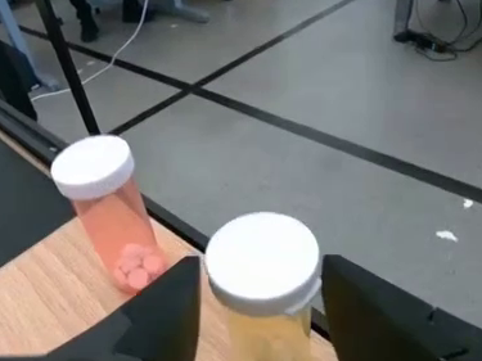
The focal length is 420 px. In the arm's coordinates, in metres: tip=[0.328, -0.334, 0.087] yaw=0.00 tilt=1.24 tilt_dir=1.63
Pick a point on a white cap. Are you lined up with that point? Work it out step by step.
White cap: at (262, 260)
Where the gripper would land if it went straight down: (260, 270)
Offset right in the picture ≈ 0.001 m
Offset up in the picture ≈ -0.007 m (measured parallel to the ground, though from here the point appears above the landing spot)
Picture right, in the arm's axes = (cos(yaw), sin(yaw)) = (cos(0.00), sin(0.00)) = (1.000, 0.000)
Picture up, in the arm's axes = (-sin(yaw), cos(yaw)) = (0.000, 1.000)
Move = offset right · picture right + offset up · picture up = 0.001 · (1.000, 0.000) + (-0.007) · (0.000, 1.000) = (0.001, -0.007) m
Target = tip + move = (0.328, -0.334) + (0.001, -0.007) = (0.329, -0.341) m
Distance to move = √(0.001² + (-0.007)²) = 0.007 m
Lined up (within 0.02 m)? 0.007 < 0.02, so yes
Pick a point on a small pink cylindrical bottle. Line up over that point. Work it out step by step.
Small pink cylindrical bottle: at (91, 170)
Where the gripper would land if it went straight down: (260, 270)
Offset right in the picture ≈ -0.052 m
Offset up in the picture ≈ 0.037 m
Picture right, in the arm's axes = (cos(yaw), sin(yaw)) = (cos(0.00), sin(0.00)) = (1.000, 0.000)
Picture up, in the arm's axes = (-sin(yaw), cos(yaw)) = (0.000, 1.000)
Move = offset right · picture right + offset up · picture up = -0.052 · (1.000, 0.000) + 0.037 · (0.000, 1.000) = (-0.052, 0.037) m
Target = tip + move = (0.328, -0.334) + (-0.052, 0.037) = (0.276, -0.297) m
Distance to move = √((-0.052)² + 0.037²) = 0.064 m
Lined up before moving (within 0.02 m)? 0.064 ≥ 0.02, so no
